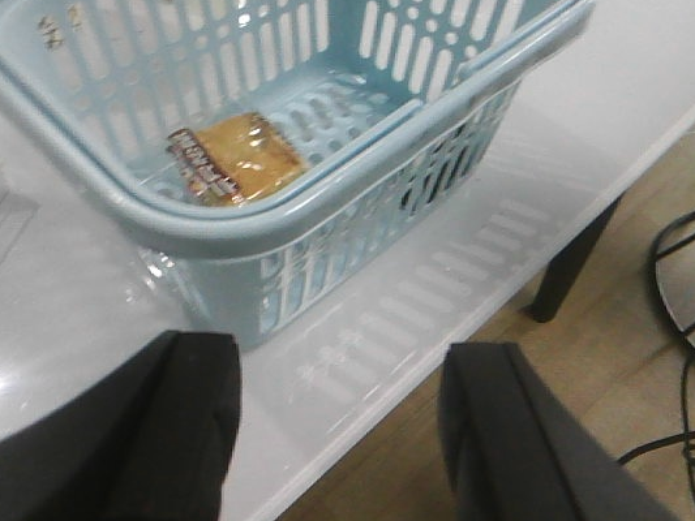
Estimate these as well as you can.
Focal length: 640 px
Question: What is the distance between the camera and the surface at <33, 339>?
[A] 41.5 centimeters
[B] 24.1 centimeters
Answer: [A] 41.5 centimeters

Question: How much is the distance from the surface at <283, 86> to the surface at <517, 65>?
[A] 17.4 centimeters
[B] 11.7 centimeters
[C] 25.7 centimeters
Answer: [C] 25.7 centimeters

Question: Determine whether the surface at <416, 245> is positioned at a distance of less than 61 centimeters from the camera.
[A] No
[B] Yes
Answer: [B] Yes

